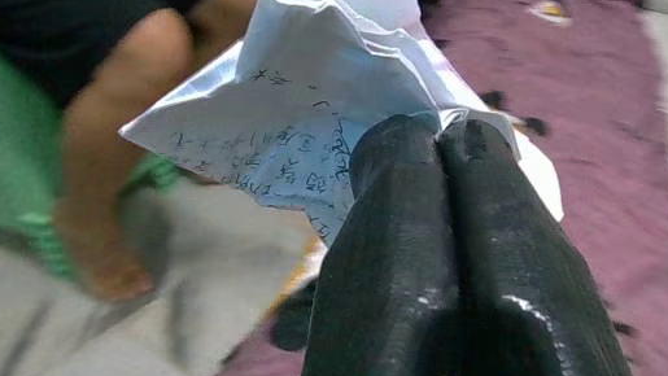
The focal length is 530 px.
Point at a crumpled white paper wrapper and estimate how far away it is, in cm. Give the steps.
Position in the image: (310, 103)
Edges: (123, 127), (471, 88)
Size in the image = √((471 − 123)² + (127 − 88)²) = 350 px
Physical size ≈ 6.9 cm
Depth = focal length × physical size ÷ size in the image = 530 × 6.9 ÷ 350 = 10.4 cm
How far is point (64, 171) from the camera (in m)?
0.784
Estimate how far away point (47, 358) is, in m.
0.854
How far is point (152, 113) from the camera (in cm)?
9.9
